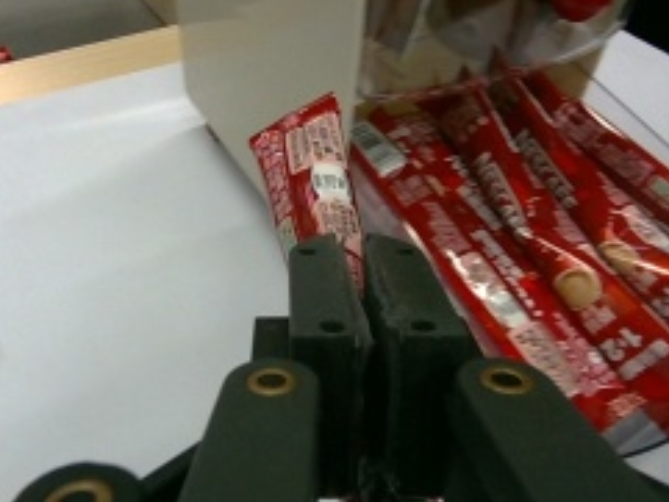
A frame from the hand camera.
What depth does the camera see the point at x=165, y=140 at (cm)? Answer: Maybe 33.7 centimetres.
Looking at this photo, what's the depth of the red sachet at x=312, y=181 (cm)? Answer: About 14.6 centimetres from the camera.
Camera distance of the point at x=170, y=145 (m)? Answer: About 0.333 metres from the camera.
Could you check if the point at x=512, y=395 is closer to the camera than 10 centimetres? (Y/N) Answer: Y
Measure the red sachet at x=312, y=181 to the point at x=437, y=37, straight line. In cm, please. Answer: That's roughly 7.4 centimetres.
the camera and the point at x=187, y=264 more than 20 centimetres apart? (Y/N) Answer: Y
